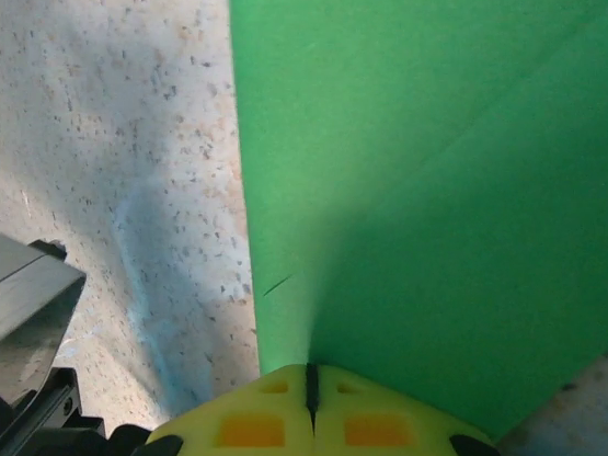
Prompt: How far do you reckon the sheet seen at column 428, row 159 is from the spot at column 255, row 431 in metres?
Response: Going straight from the sheet seen at column 428, row 159 to the spot at column 255, row 431 covers 0.050 m.

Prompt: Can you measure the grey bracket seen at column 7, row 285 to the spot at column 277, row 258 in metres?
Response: Measured in 3D, the distance from the grey bracket seen at column 7, row 285 to the spot at column 277, row 258 is 0.053 m.

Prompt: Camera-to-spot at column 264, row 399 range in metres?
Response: The depth of the spot at column 264, row 399 is 0.074 m.

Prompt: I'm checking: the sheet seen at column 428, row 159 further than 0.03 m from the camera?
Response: Yes

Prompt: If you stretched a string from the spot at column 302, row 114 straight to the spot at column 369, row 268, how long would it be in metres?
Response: The estimated distance from the spot at column 369, row 268 to the spot at column 302, row 114 is 0.029 m.

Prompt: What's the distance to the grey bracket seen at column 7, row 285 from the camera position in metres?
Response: The grey bracket seen at column 7, row 285 has a depth from the camera of 0.083 m.

